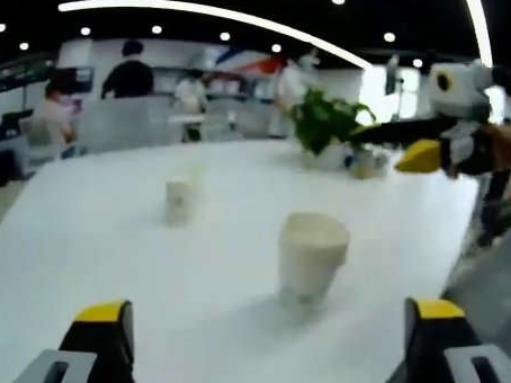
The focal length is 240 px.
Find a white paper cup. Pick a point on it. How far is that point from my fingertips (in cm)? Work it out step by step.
Where the fingertips would meet: pixel (256, 293), depth ≈ 12.4 cm
White paper cup: pixel (313, 239), depth ≈ 22.7 cm
Ahead = object depth - fingertip depth = 22.7 - 12.4 = 10.3 cm
Right of the fingertips ≈ 5.3 cm
Down from the fingertips ≈ -1.3 cm
Straight-line distance = sqrt(ahead^2 + right^2 + down^2) = sqrt(10.3^2 + 5.3^2 + (-1.3)^2) = 11.7 cm
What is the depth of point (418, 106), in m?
4.29
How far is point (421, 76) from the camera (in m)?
4.03
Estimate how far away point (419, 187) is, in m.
0.84
